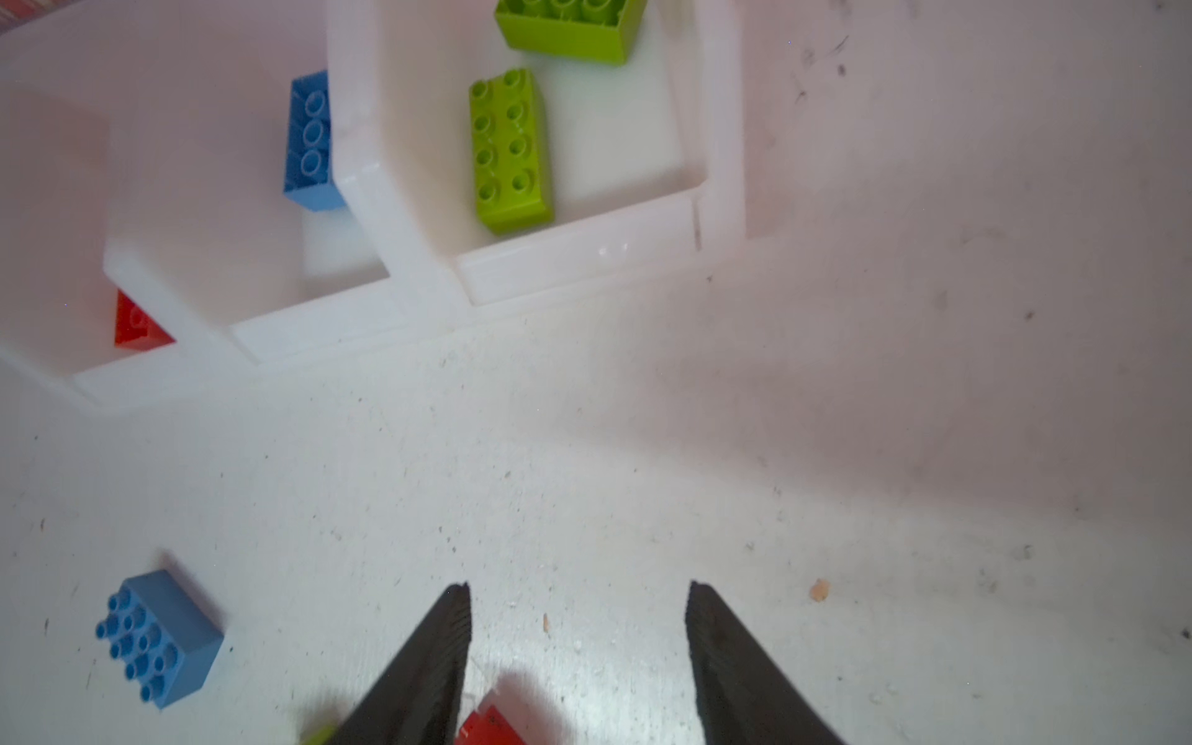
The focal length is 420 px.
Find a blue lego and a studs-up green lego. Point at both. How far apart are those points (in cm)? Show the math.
Blue lego: at (159, 632), depth ≈ 22.5 cm
Studs-up green lego: at (511, 153), depth ≈ 18.4 cm
Gap in the image plane ≈ 29.6 cm
Depth gap = 22.5 - 18.4 = 4.1 cm
Straight-line distance = √(gap in the image plane² + depth gap²) = √(29.6² + 4.1²) = 29.9 cm
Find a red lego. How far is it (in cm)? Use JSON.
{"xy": [138, 334], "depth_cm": 24.9}
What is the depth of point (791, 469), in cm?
16.2
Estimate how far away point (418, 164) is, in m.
0.152
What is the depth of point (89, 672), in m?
0.265
